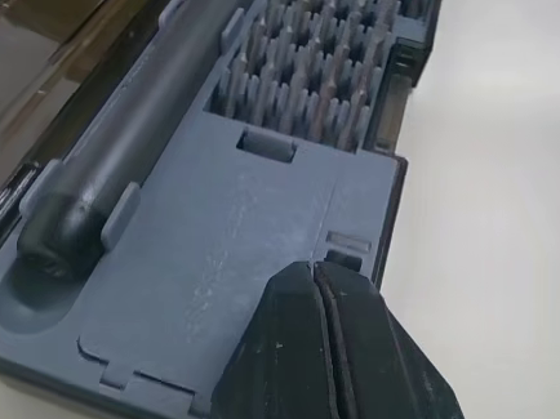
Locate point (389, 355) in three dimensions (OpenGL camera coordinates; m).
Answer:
(0.014, -0.019, -0.065)

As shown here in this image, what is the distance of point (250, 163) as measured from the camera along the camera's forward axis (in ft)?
0.41

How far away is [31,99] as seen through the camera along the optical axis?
0.465 ft

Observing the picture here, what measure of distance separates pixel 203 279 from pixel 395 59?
0.315 feet

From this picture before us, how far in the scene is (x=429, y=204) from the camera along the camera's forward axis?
0.14 meters

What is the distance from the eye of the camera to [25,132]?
0.438 feet

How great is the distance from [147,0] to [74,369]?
129 mm

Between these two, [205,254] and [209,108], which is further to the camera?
[209,108]

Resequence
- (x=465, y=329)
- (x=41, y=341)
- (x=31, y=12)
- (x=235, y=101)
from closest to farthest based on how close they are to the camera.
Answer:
(x=41, y=341) → (x=465, y=329) → (x=235, y=101) → (x=31, y=12)

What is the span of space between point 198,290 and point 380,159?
59 mm

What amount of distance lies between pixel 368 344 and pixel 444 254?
7.0 cm

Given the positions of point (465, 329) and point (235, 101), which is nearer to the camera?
point (465, 329)

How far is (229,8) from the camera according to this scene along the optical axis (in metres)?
0.15

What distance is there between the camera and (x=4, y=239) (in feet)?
0.36

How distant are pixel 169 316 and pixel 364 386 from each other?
50 millimetres

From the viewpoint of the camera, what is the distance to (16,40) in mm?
159

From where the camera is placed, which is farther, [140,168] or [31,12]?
[31,12]

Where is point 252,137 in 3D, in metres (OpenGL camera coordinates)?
(-0.007, 0.018, -0.132)

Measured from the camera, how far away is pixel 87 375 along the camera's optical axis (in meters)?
0.09

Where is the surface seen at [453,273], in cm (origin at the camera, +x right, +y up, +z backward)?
(4.2, -1.6, -12.5)

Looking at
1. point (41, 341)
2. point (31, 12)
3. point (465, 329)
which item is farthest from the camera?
point (31, 12)

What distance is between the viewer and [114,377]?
0.299ft
